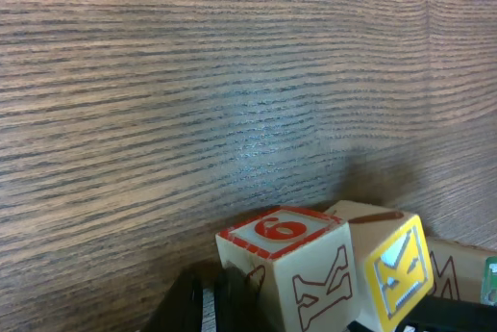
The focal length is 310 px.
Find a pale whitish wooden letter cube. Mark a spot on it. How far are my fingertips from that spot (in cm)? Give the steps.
Where the fingertips would meet: pixel (208, 285), depth ≈ 9.5 cm
Pale whitish wooden letter cube: pixel (390, 250), depth ≈ 9.6 cm
Ahead = object depth - fingertip depth = 9.6 - 9.5 = 0.1 cm
Right of the fingertips ≈ 5.6 cm
Down from the fingertips ≈ -1.0 cm
Distance = √(ahead² + right² + down²) = √(0.1² + 5.6² + (-1.0)²) = 5.7 cm
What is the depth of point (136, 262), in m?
0.09
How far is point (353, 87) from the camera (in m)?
0.13
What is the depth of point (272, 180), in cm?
11.1
